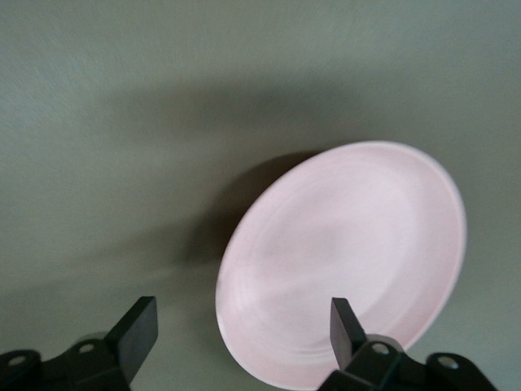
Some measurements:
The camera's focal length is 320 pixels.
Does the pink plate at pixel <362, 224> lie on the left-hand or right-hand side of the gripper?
Right
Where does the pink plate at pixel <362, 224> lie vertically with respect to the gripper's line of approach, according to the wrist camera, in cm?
3.5 cm up
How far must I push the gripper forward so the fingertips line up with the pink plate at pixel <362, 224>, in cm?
8.8 cm
